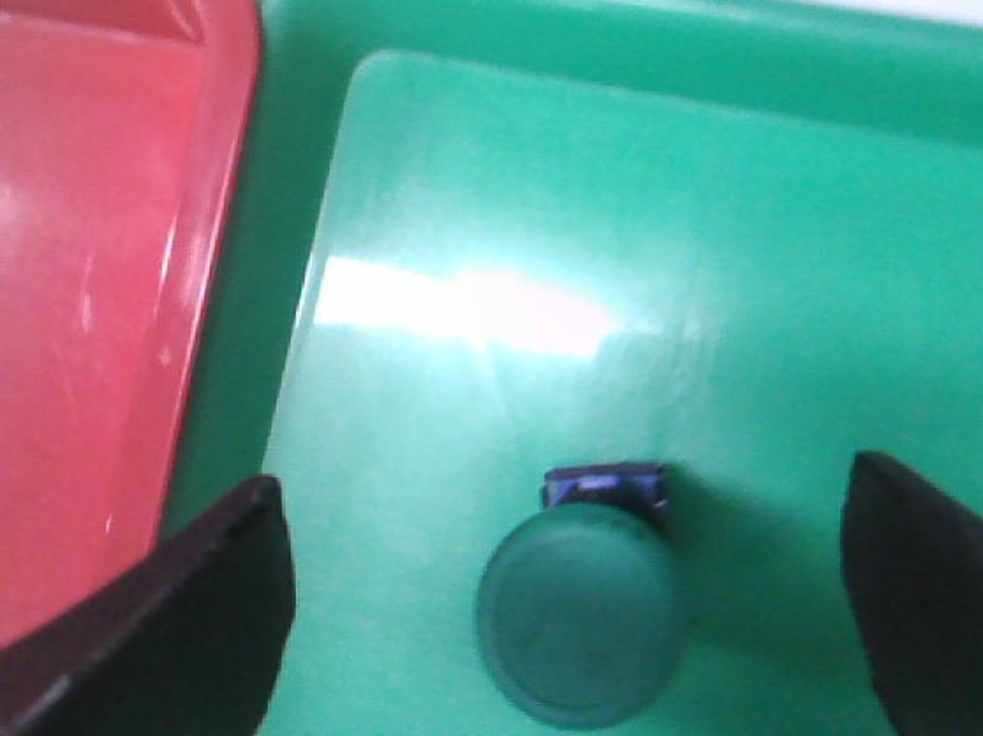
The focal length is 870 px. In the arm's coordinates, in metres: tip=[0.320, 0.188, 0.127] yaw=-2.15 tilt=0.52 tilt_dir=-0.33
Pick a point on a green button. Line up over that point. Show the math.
Green button: pixel (582, 617)
Going straight down, the gripper lands at: (610, 502)
Gap right in the picture ~ -0.005 m
Gap up in the picture ~ -0.018 m
Picture right, in the arm's axes = (cos(yaw), sin(yaw)) = (cos(-2.15), sin(-2.15)) = (-0.547, -0.837)
Picture up, in the arm's axes = (-sin(yaw), cos(yaw)) = (0.837, -0.547)
Move = gap right * picture right + gap up * picture up = -0.005 * (-0.547, -0.837) + (-0.018) * (0.837, -0.547) = (-0.012, 0.014) m
Goal = tip + move = (0.320, 0.188) + (-0.012, 0.014) = (0.308, 0.202) m
Length of the move = sqrt((-0.012)**2 + 0.014**2) = 0.018 m
Already lined up (within 0.02 m)? 0.018 < 0.02, so yes
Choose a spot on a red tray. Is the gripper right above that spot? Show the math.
Red tray: pixel (127, 18)
Going straight down, the gripper lands at: (610, 502)
Gap right in the picture ~ -0.138 m
Gap up in the picture ~ 0.130 m
Picture right, in the arm's axes = (cos(yaw), sin(yaw)) = (cos(-2.15), sin(-2.15)) = (-0.547, -0.837)
Picture up, in the arm's axes = (-sin(yaw), cos(yaw)) = (0.837, -0.547)
Move = gap right * picture right + gap up * picture up = -0.138 * (-0.547, -0.837) + 0.130 * (0.837, -0.547) = (0.184, 0.044) m
Goal = tip + move = (0.320, 0.188) + (0.184, 0.044) = (0.504, 0.232) m
Length of the move = sqrt(0.184**2 + 0.044**2) = 0.189 m
Lined up (within 0.02 m)? 0.189 >= 0.02, so no
